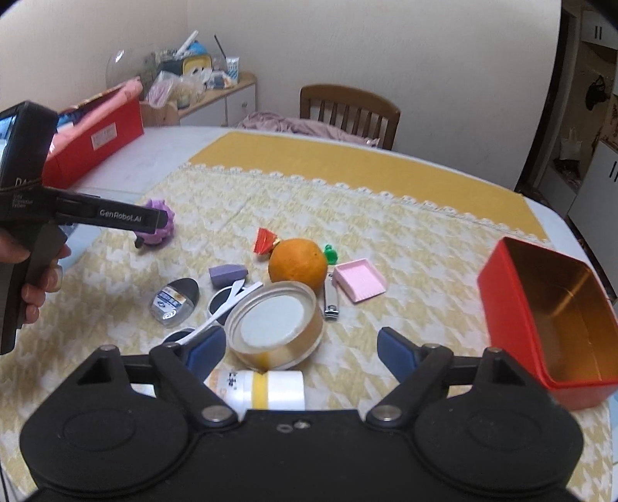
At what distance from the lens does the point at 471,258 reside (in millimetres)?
328

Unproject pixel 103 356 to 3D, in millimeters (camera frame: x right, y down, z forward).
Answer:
(-63, 29, 72)

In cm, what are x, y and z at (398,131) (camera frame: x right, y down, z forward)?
(40.6, -56.9, 109.4)

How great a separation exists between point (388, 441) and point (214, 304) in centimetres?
23.1

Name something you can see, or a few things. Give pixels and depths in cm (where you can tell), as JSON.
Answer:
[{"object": "silver nail clipper", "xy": [330, 299], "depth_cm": 26.2}, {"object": "yellow band", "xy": [260, 390]}, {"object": "pink square plastic tray", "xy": [360, 284], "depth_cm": 28.2}, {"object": "round orange fruit", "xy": [297, 263], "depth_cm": 24.0}, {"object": "red foil-wrapped sweet", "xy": [265, 240], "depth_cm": 29.6}, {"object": "purple wedge-shaped block", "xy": [228, 273], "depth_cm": 26.8}]

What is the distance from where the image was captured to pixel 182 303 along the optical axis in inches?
9.47

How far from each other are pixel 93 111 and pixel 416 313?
66.5cm

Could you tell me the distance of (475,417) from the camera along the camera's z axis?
0.05 metres

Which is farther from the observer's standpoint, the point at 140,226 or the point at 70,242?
the point at 70,242

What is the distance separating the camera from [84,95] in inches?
20.56

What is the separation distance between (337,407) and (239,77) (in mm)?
1268

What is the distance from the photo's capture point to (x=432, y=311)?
26.7 centimetres

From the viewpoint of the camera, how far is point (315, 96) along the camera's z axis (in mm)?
1042

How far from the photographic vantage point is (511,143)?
37.73 inches

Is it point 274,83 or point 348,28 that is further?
point 274,83

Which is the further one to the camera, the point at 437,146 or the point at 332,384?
the point at 437,146

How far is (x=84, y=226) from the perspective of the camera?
342mm

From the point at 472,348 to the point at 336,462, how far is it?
0.25m
